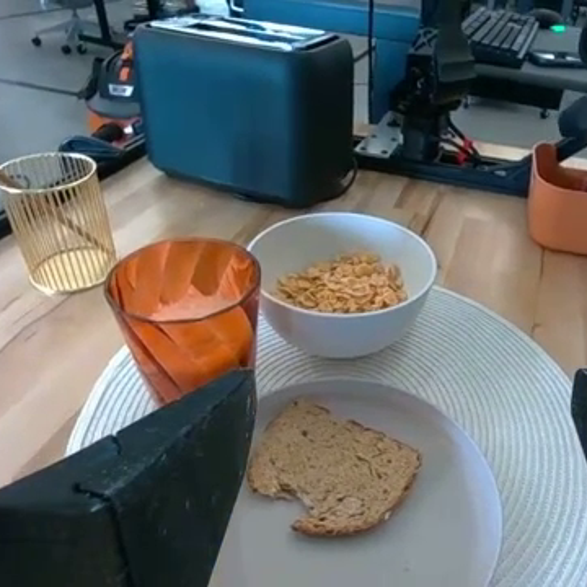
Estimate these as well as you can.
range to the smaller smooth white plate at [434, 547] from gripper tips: 22.7 cm.
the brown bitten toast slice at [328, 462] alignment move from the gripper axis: Left: 3.6 cm, down: 15.3 cm.
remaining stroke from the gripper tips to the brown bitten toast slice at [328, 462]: 17.9 cm.
